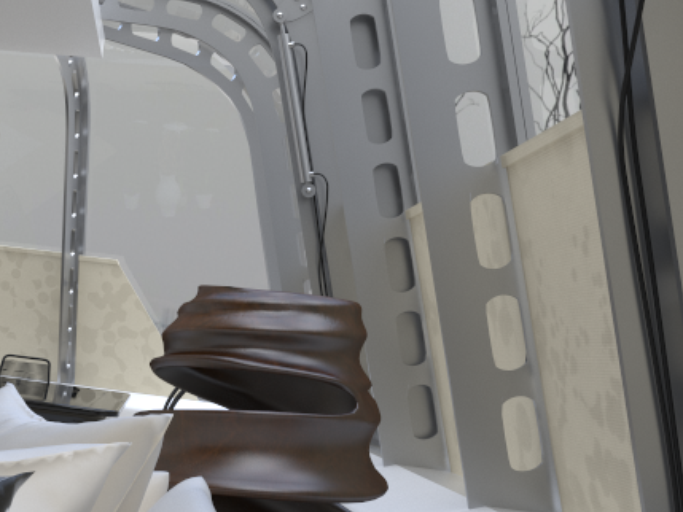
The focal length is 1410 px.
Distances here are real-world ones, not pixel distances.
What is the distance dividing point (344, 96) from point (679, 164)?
10.6 ft

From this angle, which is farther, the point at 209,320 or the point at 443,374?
the point at 443,374

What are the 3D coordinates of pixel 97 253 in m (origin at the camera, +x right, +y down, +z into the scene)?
(-1.85, -0.02, 10.69)

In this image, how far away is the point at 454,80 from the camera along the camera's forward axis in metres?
4.17

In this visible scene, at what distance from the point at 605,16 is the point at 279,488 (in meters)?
1.20

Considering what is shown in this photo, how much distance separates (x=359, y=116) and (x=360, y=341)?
2.45m

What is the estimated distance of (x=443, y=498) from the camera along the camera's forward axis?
4412mm

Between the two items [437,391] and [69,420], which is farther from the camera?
[69,420]

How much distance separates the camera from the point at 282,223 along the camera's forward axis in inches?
343

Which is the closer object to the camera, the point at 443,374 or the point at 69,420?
the point at 443,374

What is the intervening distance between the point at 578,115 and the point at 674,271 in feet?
2.80

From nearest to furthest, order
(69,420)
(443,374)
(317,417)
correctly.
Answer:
(317,417) → (443,374) → (69,420)

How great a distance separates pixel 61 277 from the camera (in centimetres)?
1045

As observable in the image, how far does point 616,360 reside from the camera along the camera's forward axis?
341 cm

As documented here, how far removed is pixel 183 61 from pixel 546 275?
616 centimetres

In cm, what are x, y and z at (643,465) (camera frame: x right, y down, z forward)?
(54, 38, 258)

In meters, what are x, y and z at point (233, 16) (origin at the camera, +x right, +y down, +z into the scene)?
(-0.67, -1.45, 8.77)

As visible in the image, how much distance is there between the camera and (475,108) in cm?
466

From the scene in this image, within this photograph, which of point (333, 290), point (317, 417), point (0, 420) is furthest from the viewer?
point (333, 290)

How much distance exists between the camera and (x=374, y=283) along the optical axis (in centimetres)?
565

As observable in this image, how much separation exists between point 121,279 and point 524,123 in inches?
271

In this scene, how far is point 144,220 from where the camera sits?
1059cm

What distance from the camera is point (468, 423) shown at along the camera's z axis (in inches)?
162
